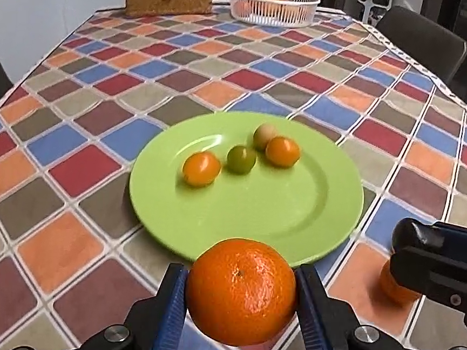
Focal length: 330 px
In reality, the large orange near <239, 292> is 0.038 m wide.
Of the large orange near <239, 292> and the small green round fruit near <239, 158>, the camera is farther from the small green round fruit.
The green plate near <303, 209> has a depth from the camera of 0.301 m.
